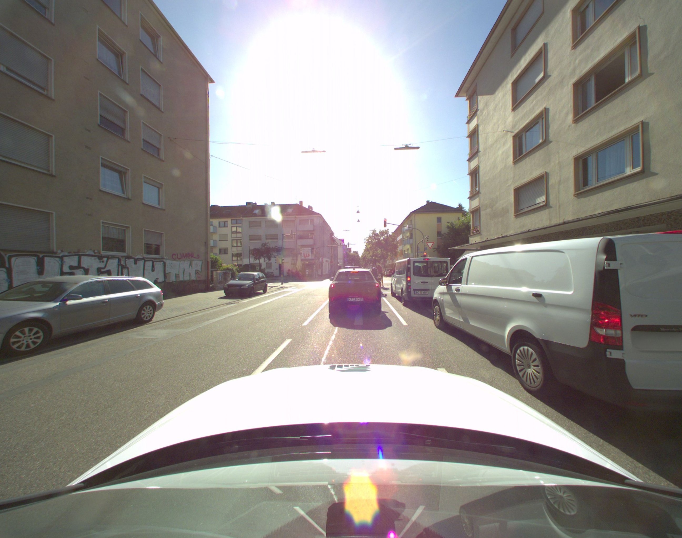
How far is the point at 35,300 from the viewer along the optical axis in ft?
18.1

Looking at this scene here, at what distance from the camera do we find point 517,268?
3507 mm

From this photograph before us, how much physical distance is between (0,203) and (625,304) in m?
14.5

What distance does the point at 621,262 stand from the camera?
2373 millimetres

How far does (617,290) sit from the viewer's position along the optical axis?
2.33 metres

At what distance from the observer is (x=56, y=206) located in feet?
30.6

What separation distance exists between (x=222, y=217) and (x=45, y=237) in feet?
150

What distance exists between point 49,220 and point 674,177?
19360 millimetres

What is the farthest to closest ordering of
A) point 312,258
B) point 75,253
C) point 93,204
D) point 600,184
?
point 312,258 > point 93,204 > point 75,253 > point 600,184

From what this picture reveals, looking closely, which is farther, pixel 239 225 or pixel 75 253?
pixel 239 225

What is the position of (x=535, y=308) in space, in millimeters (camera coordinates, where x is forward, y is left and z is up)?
(3028, -2251, -482)

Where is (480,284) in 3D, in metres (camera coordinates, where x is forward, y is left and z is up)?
(4.44, -2.34, -0.28)

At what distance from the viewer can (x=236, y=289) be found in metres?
14.8

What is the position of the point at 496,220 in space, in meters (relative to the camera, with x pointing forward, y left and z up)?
(15.18, -8.96, 2.75)

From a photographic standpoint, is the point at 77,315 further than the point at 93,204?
No

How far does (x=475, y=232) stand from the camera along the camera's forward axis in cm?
1800

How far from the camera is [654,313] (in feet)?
7.45

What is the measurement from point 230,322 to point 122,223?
29.1 ft

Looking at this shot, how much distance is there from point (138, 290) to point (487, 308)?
9294 mm

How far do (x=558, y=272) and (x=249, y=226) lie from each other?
2150 inches

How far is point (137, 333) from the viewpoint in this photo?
667 cm

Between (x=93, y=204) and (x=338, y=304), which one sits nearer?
(x=338, y=304)

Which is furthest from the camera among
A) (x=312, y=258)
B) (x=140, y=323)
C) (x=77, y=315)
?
(x=312, y=258)
